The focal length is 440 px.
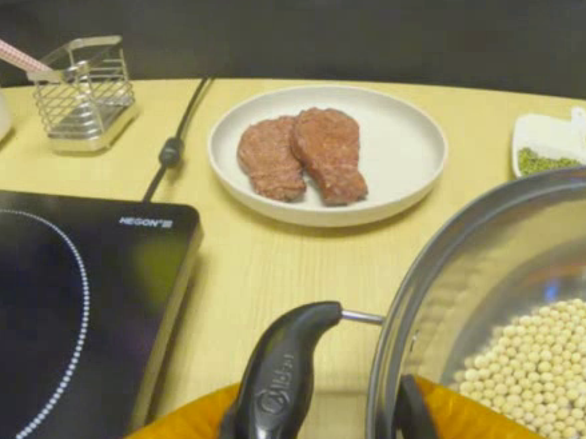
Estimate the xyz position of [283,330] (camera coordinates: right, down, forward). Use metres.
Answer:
(-0.004, 0.042, 0.138)

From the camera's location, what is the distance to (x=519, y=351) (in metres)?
0.18

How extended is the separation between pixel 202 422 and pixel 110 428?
0.255ft

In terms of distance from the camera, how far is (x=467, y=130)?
0.43 m

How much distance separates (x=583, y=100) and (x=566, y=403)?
0.58m

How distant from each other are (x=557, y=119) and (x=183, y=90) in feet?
1.61

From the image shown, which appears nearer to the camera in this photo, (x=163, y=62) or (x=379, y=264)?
(x=379, y=264)

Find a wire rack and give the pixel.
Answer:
[83, 90]

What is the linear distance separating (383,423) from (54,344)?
0.17 metres

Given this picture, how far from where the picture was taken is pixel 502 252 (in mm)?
183

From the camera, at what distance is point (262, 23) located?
51.1cm

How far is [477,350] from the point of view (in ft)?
0.61

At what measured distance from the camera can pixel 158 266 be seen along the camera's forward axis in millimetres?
231

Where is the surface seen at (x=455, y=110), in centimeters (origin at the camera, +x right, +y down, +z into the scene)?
(19.4, -14.7, 46.7)

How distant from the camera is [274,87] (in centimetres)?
53.2

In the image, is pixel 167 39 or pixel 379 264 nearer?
pixel 379 264

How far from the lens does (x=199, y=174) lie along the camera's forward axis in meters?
0.39

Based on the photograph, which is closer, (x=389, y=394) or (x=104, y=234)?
(x=389, y=394)

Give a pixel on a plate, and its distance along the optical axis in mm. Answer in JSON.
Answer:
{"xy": [403, 156], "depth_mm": 387}
